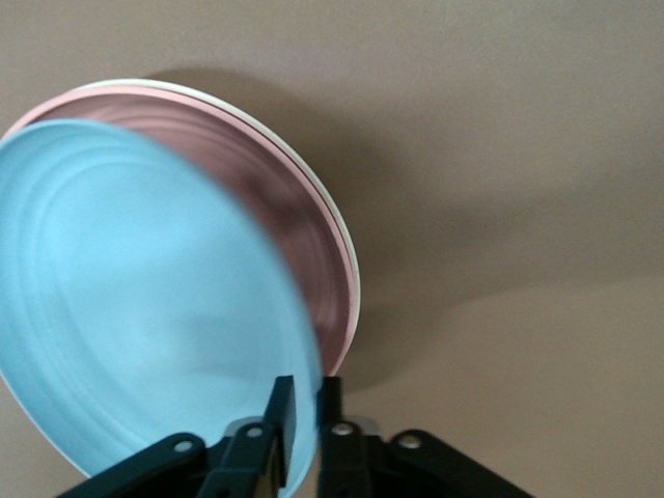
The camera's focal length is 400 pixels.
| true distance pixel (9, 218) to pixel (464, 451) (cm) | 28.6 |
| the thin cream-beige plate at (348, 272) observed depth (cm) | 17.9 |
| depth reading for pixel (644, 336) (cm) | 20.7 |
